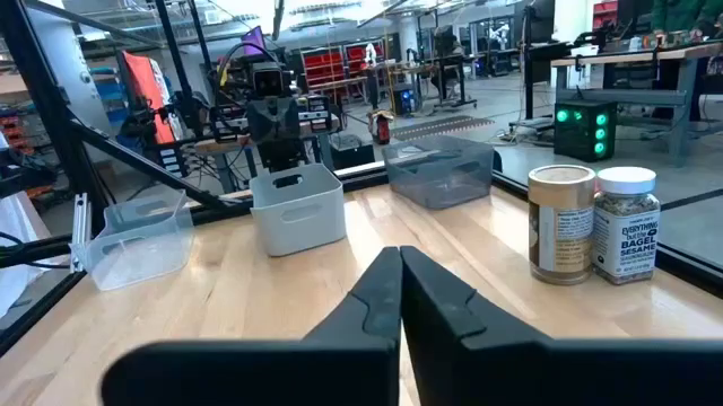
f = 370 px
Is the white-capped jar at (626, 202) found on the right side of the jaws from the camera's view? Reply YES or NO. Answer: YES.
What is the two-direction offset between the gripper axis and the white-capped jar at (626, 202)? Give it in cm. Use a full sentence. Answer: The sideways and vertical offset from the gripper's axis to the white-capped jar at (626, 202) is 22.9 centimetres right and 6.0 centimetres down.
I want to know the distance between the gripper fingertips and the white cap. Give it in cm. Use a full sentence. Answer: From the end effector fingertips to the white cap it is 31.2 centimetres.
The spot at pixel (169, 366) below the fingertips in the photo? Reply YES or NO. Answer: YES.
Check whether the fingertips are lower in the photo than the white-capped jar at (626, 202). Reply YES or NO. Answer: YES.
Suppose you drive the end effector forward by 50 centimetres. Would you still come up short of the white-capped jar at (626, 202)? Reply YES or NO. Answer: NO.
